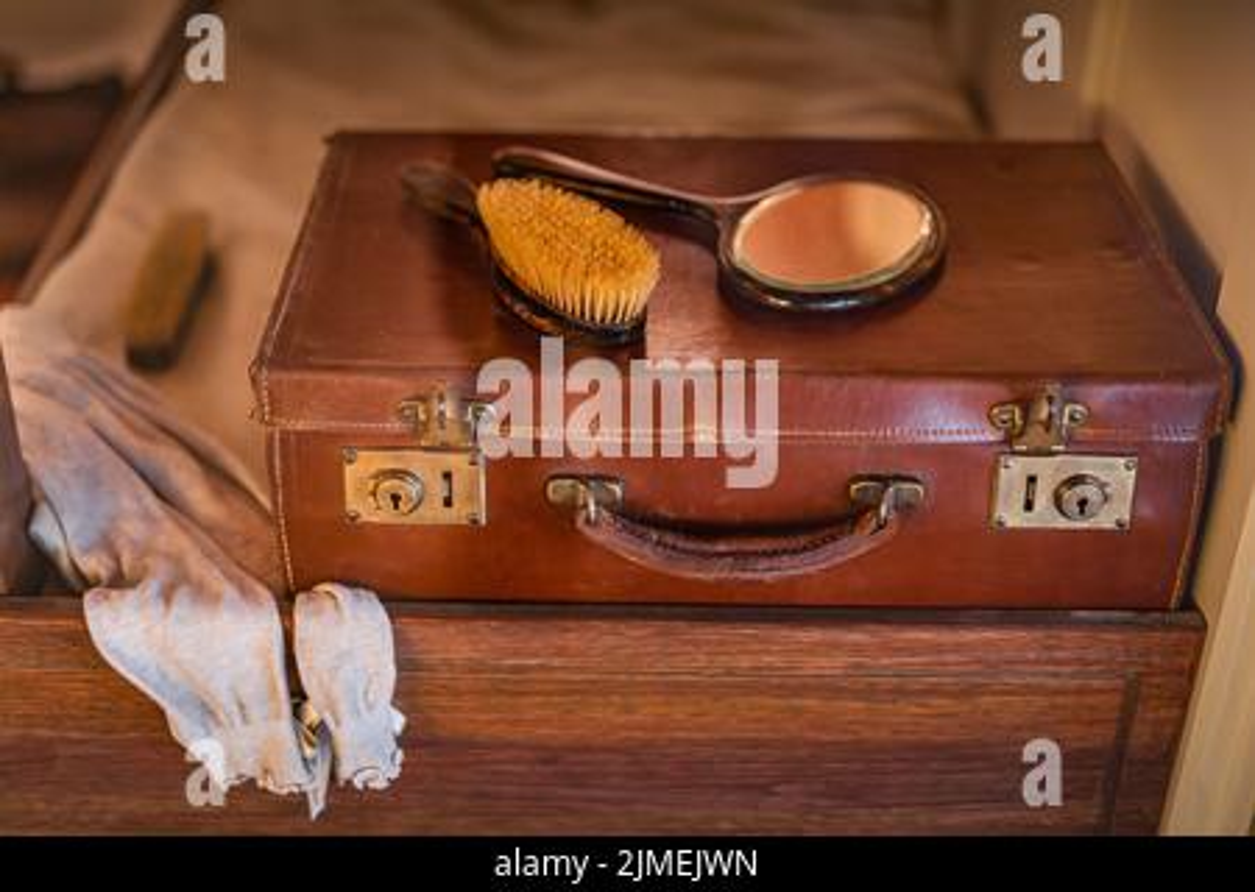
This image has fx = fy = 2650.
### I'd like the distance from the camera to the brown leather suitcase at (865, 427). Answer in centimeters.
137.9 cm

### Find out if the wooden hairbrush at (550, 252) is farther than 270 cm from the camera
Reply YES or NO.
NO

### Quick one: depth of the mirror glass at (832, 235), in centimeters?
148.8 cm

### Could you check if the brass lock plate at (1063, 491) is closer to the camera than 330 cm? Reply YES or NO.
YES

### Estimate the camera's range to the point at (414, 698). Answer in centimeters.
145.3 cm

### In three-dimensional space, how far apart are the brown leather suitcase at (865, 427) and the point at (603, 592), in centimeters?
17.3 cm

